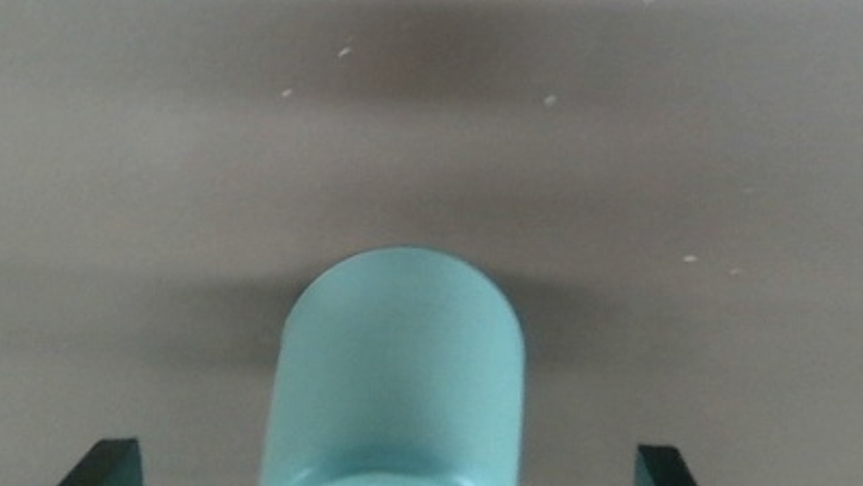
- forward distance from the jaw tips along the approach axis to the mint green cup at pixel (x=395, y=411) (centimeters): 1.9
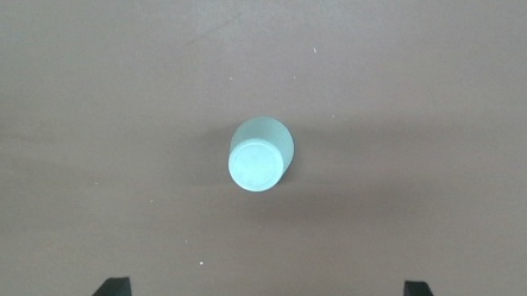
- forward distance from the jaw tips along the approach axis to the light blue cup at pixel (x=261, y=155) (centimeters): 30.4
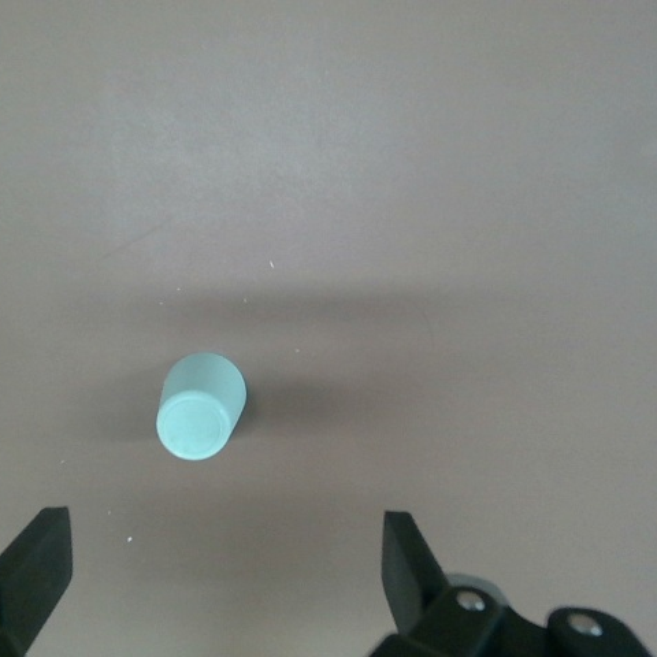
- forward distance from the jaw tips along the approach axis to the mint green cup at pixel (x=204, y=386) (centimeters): 24.7
